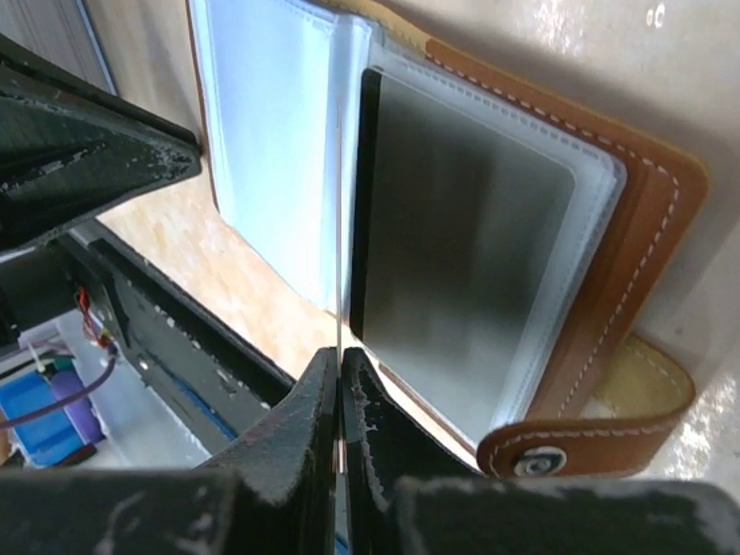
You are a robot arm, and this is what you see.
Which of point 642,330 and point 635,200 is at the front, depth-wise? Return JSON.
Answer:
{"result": "point 635,200"}
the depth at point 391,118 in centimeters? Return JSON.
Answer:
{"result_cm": 12.4}
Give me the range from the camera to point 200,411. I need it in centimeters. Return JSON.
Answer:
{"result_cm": 39.0}
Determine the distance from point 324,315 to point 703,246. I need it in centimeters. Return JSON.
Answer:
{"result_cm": 13.5}
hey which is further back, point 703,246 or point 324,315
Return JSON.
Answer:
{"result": "point 324,315"}
